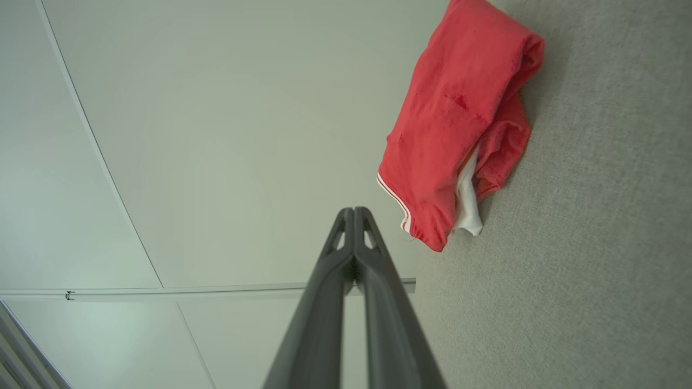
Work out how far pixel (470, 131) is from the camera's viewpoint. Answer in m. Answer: 0.184 meters
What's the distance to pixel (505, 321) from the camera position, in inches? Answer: 7.7 inches
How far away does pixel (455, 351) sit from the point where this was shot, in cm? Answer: 27.8 centimeters
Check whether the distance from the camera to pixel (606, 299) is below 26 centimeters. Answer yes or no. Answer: yes
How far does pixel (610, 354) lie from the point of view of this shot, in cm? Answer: 12.3 centimeters
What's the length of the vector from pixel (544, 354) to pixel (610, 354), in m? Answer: 0.045 meters
